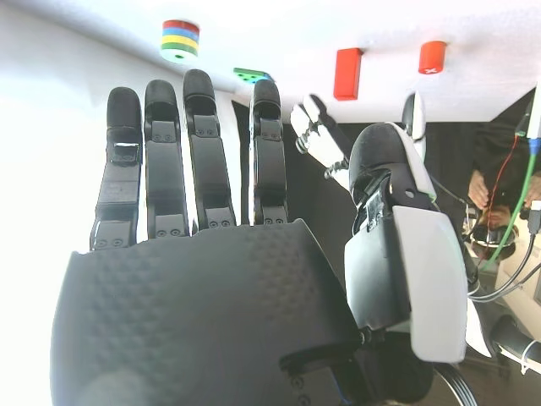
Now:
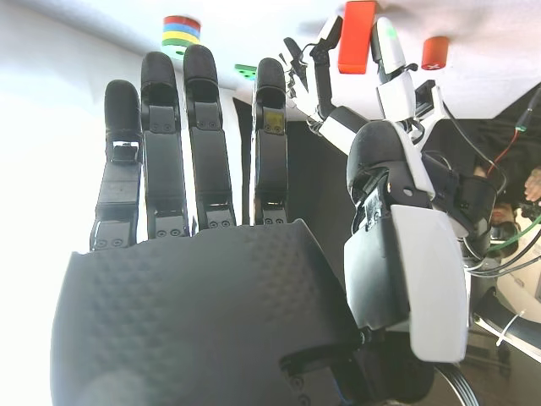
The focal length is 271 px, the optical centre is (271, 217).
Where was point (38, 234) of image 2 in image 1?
[38, 237]
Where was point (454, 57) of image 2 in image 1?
[450, 62]
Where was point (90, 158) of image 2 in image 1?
[90, 161]
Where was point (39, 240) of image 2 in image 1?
[38, 243]
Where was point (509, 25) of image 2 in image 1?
[505, 31]
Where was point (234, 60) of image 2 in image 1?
[233, 64]
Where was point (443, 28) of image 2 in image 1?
[440, 33]
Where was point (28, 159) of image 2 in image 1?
[28, 162]
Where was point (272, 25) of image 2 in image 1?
[271, 30]
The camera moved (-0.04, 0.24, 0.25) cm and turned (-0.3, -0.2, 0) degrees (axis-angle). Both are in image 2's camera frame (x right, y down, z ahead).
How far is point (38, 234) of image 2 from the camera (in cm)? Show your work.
In image 1: (38, 237)
Lens distortion: too large to triangulate
Estimated depth ≈ 34.5 cm
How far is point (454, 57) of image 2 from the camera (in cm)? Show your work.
In image 1: (450, 62)
Lens distortion: too large to triangulate
Estimated depth ≈ 35.9 cm
